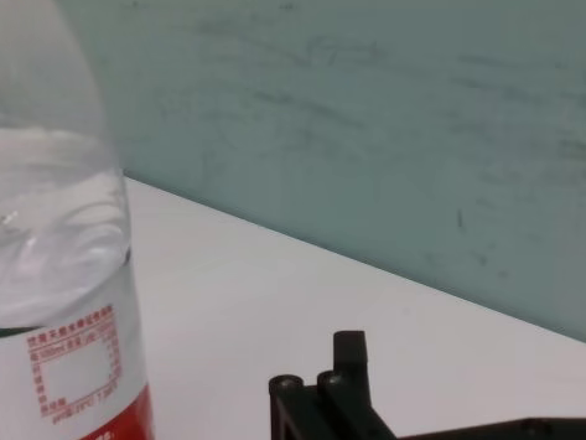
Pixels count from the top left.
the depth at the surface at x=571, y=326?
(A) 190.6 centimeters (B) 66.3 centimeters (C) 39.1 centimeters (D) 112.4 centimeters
(C) 39.1 centimeters
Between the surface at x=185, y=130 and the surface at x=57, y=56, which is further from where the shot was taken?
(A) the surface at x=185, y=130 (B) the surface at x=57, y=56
(A) the surface at x=185, y=130
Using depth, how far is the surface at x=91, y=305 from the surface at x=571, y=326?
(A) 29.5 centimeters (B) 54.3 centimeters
(A) 29.5 centimeters
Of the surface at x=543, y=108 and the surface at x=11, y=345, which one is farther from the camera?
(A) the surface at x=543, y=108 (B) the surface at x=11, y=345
(A) the surface at x=543, y=108
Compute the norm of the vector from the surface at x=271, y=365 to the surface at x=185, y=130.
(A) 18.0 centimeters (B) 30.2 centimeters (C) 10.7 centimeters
(B) 30.2 centimeters
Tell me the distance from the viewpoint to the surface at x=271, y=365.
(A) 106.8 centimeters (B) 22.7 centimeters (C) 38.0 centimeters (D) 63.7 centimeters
(C) 38.0 centimeters
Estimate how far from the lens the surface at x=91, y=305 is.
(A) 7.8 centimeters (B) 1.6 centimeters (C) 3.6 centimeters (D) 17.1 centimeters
(D) 17.1 centimeters
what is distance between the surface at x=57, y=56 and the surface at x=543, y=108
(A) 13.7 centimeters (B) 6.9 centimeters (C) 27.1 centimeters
(C) 27.1 centimeters
